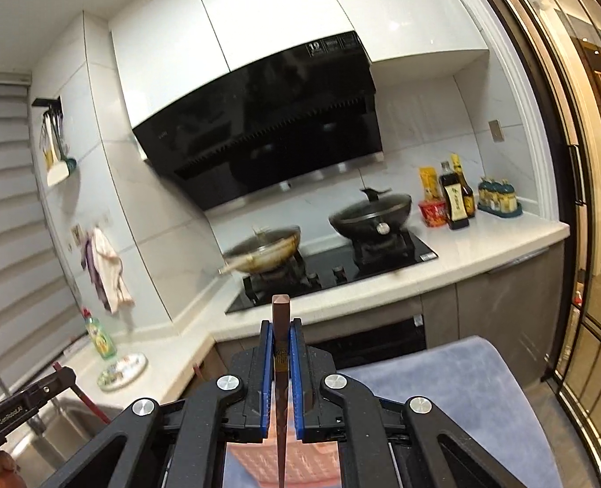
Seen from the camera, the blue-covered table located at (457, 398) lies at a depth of 14.4 inches.
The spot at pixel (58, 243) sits 33.7 inches from the camera.
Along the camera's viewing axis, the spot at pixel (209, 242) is 52.4 inches out.
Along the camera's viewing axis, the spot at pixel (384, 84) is 42.4 inches out.
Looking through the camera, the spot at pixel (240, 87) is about 32.3 inches away.
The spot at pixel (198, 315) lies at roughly 39.7 inches from the camera.
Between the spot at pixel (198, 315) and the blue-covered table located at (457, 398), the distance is 37.0 inches.
